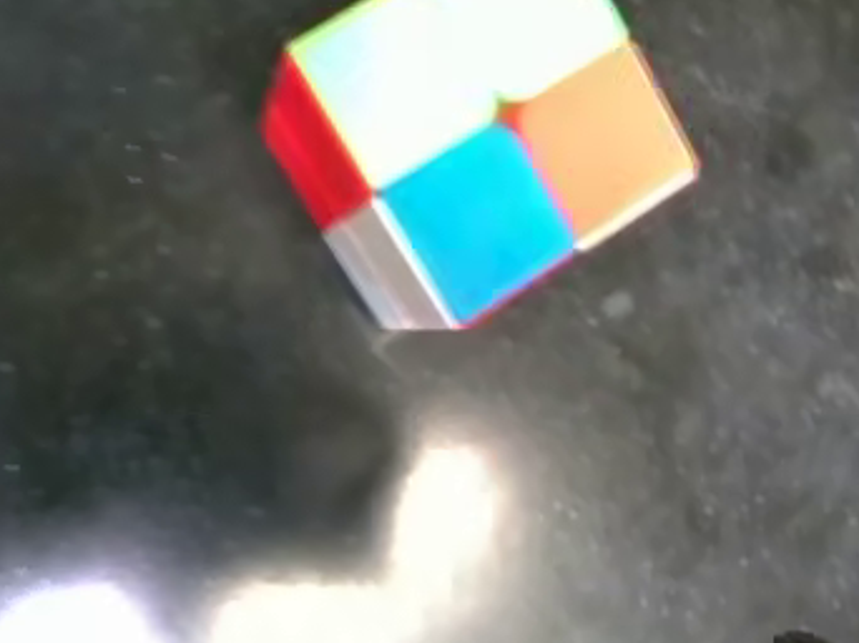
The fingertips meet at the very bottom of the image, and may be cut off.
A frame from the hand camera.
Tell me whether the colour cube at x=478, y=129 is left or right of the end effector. right
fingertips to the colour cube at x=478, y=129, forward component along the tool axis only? 5.6 centimeters
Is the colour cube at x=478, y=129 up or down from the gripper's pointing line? up
